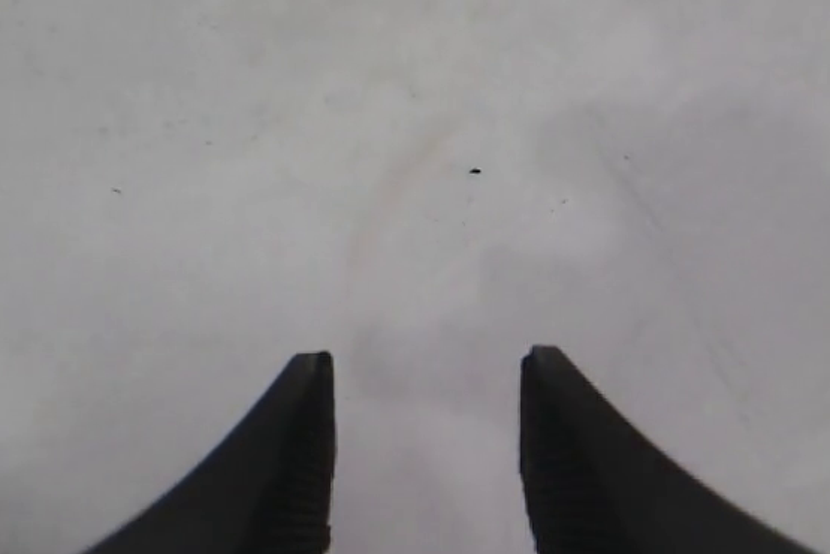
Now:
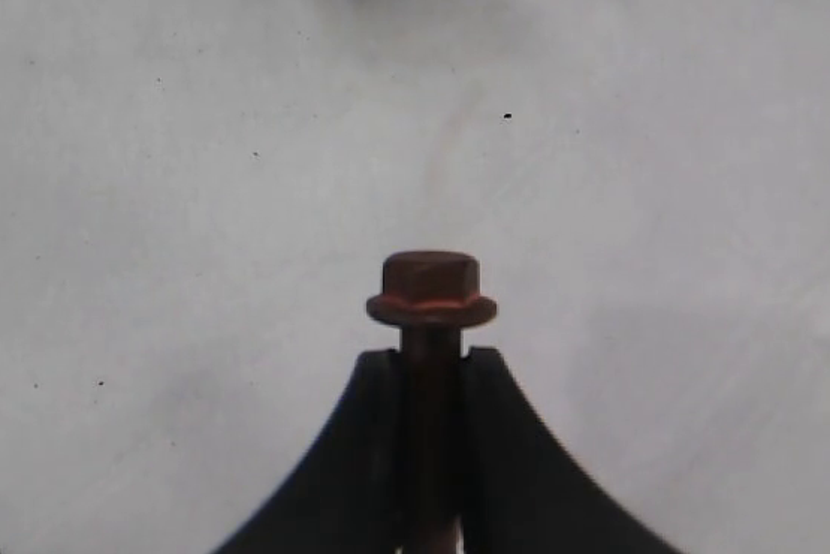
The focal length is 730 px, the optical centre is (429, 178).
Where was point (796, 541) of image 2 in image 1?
out of view
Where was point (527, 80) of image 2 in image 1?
[512, 121]
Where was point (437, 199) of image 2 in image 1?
[364, 274]
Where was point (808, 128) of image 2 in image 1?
out of view
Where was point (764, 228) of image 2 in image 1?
[768, 345]
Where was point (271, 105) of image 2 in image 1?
[147, 121]
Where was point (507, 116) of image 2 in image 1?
[475, 171]
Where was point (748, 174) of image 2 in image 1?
[767, 276]
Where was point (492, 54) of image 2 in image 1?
[471, 79]
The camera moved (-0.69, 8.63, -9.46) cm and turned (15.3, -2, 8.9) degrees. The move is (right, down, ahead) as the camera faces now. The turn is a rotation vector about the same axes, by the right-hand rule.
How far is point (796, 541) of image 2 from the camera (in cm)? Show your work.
Same point in image 1: out of view, so can't triangulate
Depth by eye ≈ 30.9 cm
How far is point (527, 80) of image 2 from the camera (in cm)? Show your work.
Same point in image 1: (512, 121)
Lens distortion: small
Without the rotation = (512, 121) rotated by (-15.3, 2, -8.9) degrees = (545, 303)
Disparity in y = 303 - 80 = 223 px
Pixels from centre = 303 - 178 = 125 px
Depth = (focal length · move down - pixels from centre · move ahead) / disparity = (730 · 8.63 - 125 · (-9.46)) / 223 = (6299.9 - (-1182.5)) / 223 = 7482.4 / 223 = 33.6 cm
